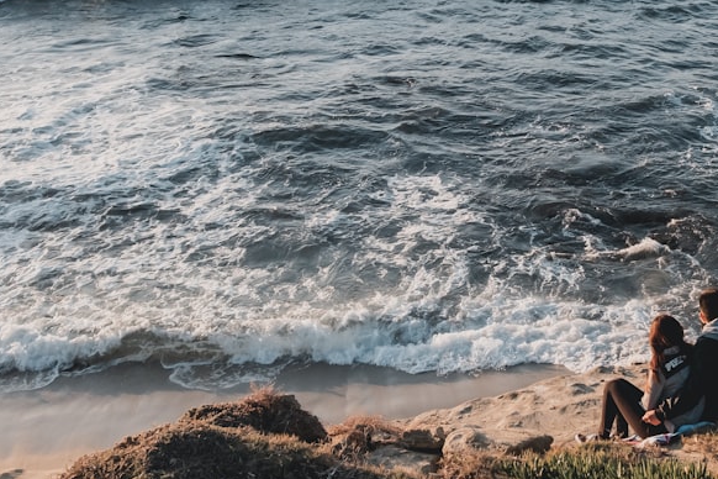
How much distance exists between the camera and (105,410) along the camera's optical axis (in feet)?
33.0

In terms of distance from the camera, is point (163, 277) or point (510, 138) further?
point (510, 138)

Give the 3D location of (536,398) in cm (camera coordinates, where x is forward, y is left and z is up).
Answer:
(907, -186, -167)

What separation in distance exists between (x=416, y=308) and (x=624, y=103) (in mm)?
8106

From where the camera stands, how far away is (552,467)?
6.23 meters

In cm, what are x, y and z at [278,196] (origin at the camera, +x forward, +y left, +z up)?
(1426, 126, 68)

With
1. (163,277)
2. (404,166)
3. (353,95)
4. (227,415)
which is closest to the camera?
(227,415)

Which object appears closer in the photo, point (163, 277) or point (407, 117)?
point (163, 277)

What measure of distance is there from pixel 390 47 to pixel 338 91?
3371 millimetres

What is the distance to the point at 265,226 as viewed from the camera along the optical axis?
43.9 feet

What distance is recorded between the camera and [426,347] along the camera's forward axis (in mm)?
10470

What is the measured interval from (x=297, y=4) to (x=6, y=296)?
607 inches

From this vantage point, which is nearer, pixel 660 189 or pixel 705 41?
pixel 660 189

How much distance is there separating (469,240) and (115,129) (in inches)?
304

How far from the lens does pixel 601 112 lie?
1644 centimetres

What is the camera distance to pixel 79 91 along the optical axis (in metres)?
19.0

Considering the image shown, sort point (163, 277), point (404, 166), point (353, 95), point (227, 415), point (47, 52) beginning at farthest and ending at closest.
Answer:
1. point (47, 52)
2. point (353, 95)
3. point (404, 166)
4. point (163, 277)
5. point (227, 415)

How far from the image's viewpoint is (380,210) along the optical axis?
13.7 m

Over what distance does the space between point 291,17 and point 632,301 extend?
1576cm

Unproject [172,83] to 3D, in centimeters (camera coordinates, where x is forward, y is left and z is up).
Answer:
(1930, 392, 333)

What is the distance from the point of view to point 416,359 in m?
10.3

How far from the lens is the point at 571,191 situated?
13.7m

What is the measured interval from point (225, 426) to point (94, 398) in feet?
11.0
